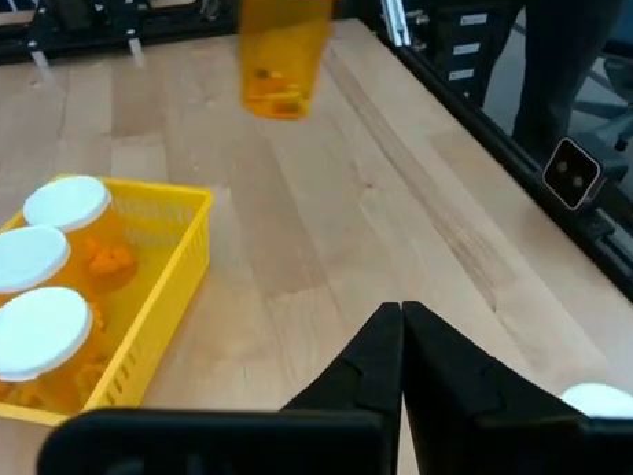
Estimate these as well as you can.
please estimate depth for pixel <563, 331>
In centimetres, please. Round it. 27 cm
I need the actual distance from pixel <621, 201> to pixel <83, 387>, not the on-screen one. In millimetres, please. 353 mm
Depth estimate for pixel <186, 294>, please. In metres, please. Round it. 0.28 m
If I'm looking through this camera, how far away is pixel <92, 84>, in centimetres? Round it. 50 cm
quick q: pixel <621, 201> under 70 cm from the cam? Yes
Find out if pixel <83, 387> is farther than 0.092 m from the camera Yes
